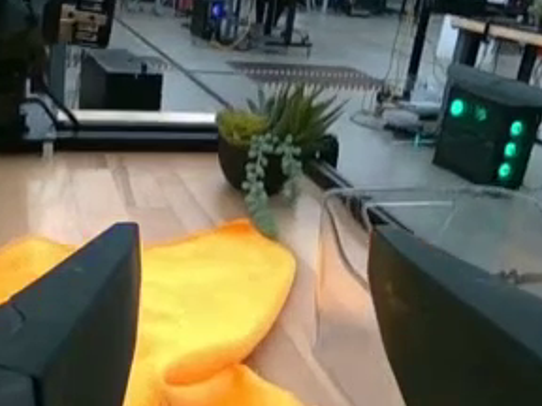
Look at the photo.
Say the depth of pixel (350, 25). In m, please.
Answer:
5.629 m
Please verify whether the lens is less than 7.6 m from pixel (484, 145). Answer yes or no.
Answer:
Yes
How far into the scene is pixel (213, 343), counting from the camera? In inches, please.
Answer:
15.7 in
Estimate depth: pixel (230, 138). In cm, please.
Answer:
67.3 cm
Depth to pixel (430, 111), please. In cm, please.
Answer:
475.5 cm
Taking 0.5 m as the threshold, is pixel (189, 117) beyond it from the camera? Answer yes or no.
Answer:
Yes
